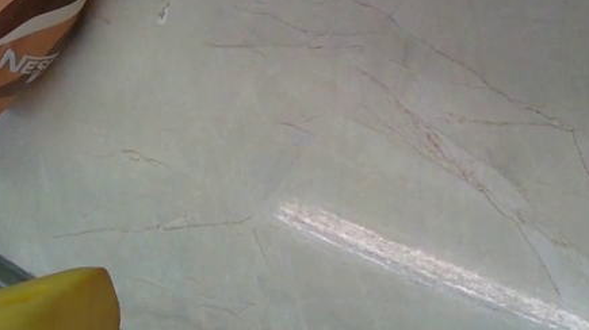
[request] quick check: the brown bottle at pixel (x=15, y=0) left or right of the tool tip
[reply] left
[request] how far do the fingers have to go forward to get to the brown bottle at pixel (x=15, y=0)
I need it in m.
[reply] 0.163
